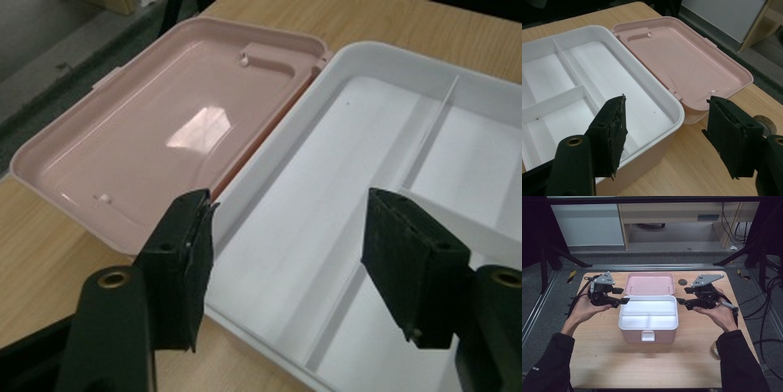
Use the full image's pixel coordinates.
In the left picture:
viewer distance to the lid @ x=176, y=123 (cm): 27.8
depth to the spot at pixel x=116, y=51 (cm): 142.0
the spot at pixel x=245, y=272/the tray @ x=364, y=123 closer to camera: spot at pixel x=245, y=272
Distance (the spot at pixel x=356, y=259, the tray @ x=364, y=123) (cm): 10.1
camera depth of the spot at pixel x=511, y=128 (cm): 23.8
